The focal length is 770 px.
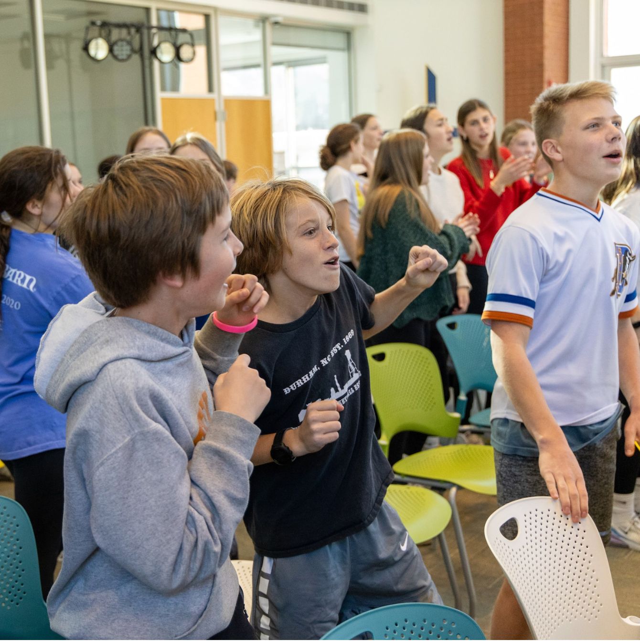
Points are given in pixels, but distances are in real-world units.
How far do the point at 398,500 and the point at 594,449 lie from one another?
752 mm

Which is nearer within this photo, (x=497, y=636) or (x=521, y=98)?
(x=497, y=636)

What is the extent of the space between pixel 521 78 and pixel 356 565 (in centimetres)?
918

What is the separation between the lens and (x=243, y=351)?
1484mm

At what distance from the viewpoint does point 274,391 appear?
1496 millimetres

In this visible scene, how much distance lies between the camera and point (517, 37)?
9.62m

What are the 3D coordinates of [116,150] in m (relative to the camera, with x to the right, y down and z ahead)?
(-1.93, -1.61, 7.24)

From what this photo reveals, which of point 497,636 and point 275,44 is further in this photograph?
point 275,44

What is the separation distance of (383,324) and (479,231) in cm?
227

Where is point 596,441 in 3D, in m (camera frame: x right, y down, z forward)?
(0.66, 0.29, 1.82)

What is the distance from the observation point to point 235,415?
1112mm

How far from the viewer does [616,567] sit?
285 centimetres

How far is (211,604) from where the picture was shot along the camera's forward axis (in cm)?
112

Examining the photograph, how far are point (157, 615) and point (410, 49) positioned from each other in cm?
936

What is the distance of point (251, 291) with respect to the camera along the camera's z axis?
1311mm

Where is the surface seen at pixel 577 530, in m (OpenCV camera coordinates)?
(0.52, 0.42, 1.53)

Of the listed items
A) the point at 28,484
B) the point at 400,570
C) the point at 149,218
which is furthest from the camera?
the point at 28,484

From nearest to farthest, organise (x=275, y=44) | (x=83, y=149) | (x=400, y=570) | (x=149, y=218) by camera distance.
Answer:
(x=149, y=218)
(x=400, y=570)
(x=83, y=149)
(x=275, y=44)

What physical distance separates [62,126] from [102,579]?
6.40 metres

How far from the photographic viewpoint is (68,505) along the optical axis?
107 cm

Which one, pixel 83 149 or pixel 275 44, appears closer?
pixel 83 149

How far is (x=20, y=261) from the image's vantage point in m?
2.17

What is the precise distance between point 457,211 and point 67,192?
242 cm
